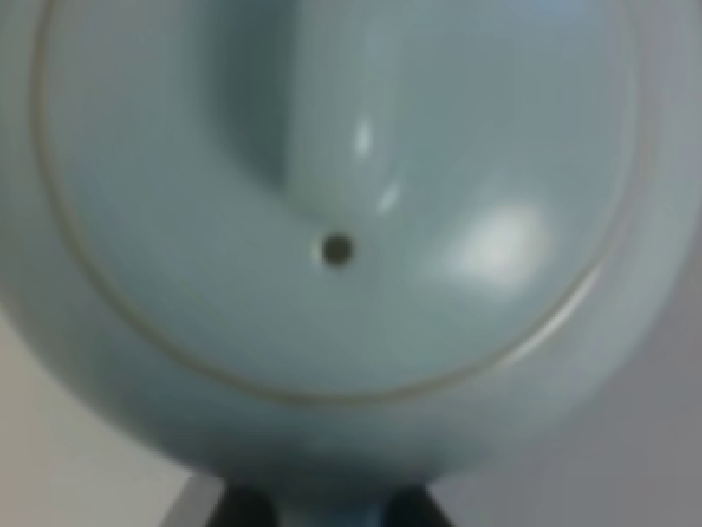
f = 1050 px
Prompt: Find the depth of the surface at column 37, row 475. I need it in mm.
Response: about 274 mm

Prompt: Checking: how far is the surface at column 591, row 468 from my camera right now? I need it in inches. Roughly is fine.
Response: about 15 in

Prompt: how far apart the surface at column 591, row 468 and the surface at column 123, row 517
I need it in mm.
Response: about 163 mm

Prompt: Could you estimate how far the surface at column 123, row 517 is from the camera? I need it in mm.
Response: about 320 mm

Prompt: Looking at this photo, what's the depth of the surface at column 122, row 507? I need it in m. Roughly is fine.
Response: about 0.32 m

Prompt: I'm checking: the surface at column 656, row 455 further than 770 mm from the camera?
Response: no

